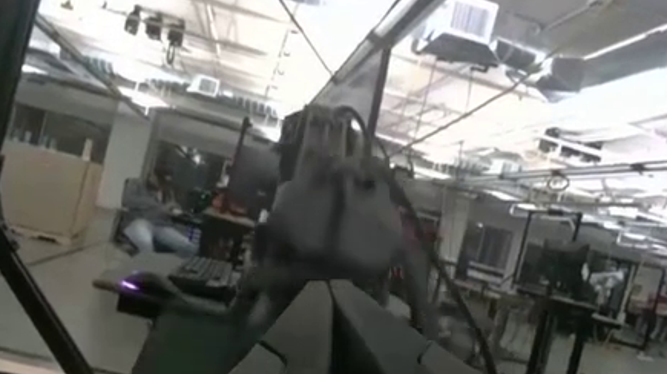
What's the z-distance of point 374,264 from the camera (metres)? Roughly is fine. Answer in a sentence.
Answer:
The camera is separated from point 374,264 by 0.25 metres.
Depth reading at point 141,74 (metres)? Roughly is fine. Answer in a sentence.
Answer:
Relative to the camera, point 141,74 sits at a depth of 4.63 metres.
From the camera, how far is point 161,290 (metres)? Roughly is fine. Answer in a sentence.
Answer:
The z-distance from the camera to point 161,290 is 1.04 metres.
